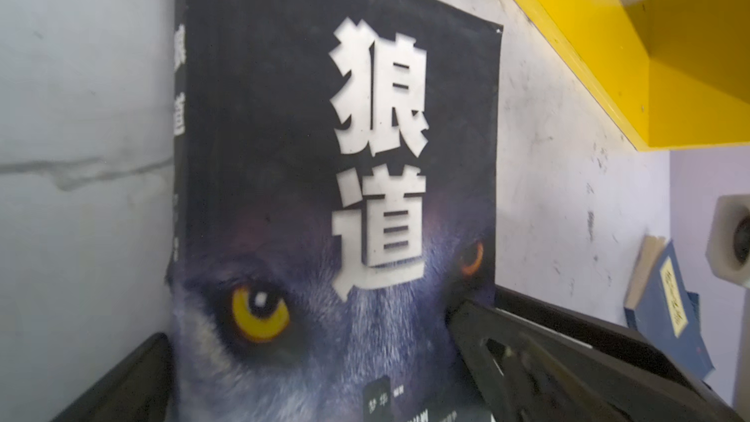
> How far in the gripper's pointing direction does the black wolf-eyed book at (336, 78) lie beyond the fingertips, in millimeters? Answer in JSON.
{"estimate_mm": 50}
